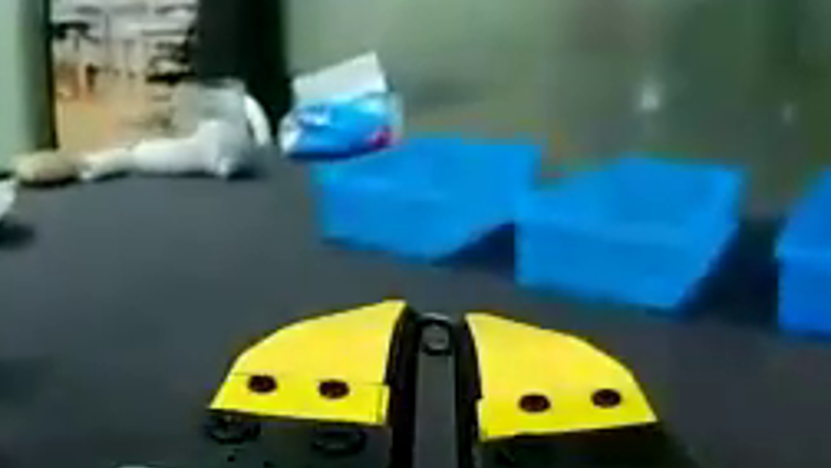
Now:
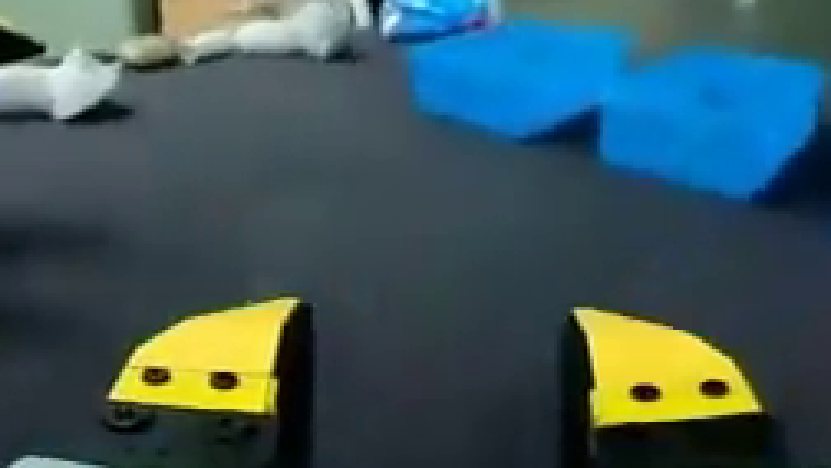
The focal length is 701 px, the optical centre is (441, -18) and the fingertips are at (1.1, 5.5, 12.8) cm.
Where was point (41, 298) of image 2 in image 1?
out of view
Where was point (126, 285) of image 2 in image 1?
[28, 418]
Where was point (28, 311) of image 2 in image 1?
out of view
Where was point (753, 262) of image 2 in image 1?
[688, 368]
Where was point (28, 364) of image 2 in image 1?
out of view
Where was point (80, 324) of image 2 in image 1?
out of view
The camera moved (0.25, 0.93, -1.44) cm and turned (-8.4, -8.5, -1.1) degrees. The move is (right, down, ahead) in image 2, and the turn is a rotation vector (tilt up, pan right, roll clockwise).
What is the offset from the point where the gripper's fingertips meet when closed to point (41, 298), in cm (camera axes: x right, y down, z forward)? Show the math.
In image 1: out of view, so can't triangulate
Depth ~ 26.0 cm
Right of the camera ~ -18.4 cm
Down from the camera ~ 14.6 cm
Offset = (right, down, depth) - fingertips = (-18.4, 14.6, 26.0) - (1.1, 5.5, 12.8) = (-19.5, 9.1, 13.2) cm
Between the fingers? no
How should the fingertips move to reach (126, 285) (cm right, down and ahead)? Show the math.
In image 1: (28, 418)
Lens distortion: too large to triangulate
Depth ~ 28.2 cm
Right of the camera ~ -14.7 cm
Down from the camera ~ 14.2 cm
Offset = (right, down, depth) - fingertips = (-14.7, 14.2, 28.2) - (1.1, 5.5, 12.8) = (-15.8, 8.7, 15.4) cm
Between the fingers? no
